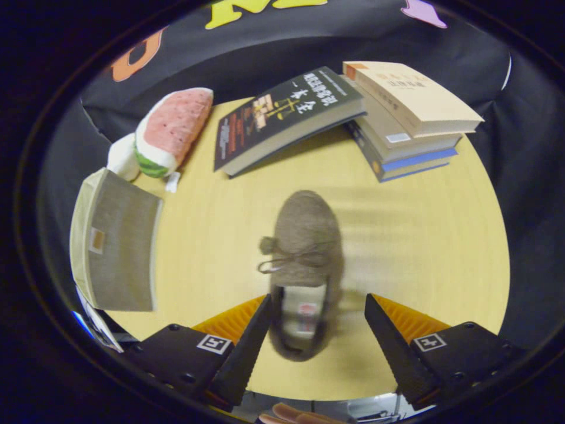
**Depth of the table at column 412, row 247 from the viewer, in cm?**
21.7 cm

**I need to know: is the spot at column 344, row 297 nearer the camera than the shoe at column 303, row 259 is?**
nope

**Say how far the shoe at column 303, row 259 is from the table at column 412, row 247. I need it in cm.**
16.5 cm

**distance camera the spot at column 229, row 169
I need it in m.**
0.312 m

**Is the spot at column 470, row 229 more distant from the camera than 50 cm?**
nope

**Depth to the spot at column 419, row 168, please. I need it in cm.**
24.6 cm

